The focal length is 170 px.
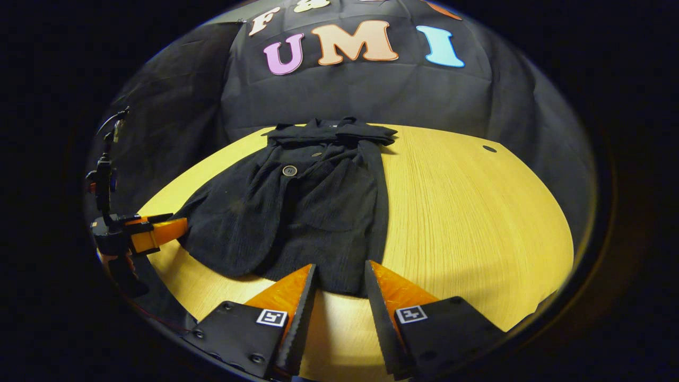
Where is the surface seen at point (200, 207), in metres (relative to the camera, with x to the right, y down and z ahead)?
(-0.213, -0.001, 0.214)

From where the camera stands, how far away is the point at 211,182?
0.272 m

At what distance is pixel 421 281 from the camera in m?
0.127

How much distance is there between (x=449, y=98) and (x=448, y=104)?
30 mm

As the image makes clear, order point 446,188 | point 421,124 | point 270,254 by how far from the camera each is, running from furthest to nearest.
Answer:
point 421,124 > point 446,188 > point 270,254

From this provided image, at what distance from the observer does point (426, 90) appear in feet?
1.483

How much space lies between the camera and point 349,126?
0.352m

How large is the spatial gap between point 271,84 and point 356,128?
2.368ft

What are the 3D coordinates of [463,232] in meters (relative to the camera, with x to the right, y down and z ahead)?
(0.146, 0.032, 0.160)

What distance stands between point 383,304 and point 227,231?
0.172 m

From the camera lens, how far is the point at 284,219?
18.3cm

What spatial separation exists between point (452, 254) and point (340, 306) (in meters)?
0.121

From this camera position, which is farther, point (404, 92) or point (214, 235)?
point (404, 92)

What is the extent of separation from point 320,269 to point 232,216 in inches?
4.73

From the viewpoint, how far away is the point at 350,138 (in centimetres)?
31.9

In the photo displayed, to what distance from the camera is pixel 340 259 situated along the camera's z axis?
150 millimetres

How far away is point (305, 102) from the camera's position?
26.60 inches

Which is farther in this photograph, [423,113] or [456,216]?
[423,113]

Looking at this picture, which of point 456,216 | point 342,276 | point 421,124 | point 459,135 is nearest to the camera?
point 342,276

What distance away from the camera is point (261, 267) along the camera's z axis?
148mm

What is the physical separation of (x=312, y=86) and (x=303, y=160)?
0.615 metres

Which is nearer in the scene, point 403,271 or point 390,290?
point 390,290

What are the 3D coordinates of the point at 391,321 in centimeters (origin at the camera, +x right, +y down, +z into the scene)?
(2.7, 6.3, 6.5)
